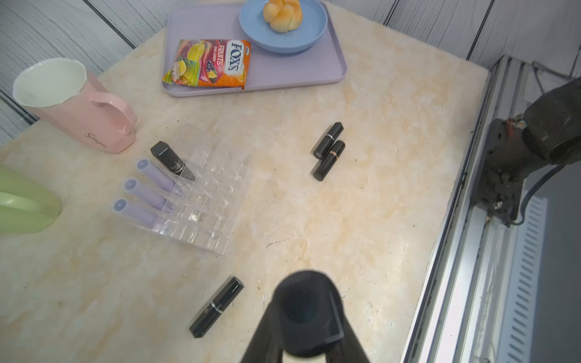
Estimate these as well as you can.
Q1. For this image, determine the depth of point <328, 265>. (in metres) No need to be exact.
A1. Estimated at 0.30 m.

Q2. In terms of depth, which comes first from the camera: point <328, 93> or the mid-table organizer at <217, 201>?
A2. Looks like the mid-table organizer at <217, 201>.

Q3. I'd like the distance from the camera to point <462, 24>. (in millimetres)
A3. Roughly 508 mm from the viewpoint.

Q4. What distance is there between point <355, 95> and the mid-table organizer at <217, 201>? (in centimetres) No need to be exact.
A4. They're about 34 cm apart.

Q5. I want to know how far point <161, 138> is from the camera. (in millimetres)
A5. Roughly 356 mm.

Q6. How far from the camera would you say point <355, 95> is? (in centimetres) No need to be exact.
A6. Roughly 42 cm from the viewpoint.

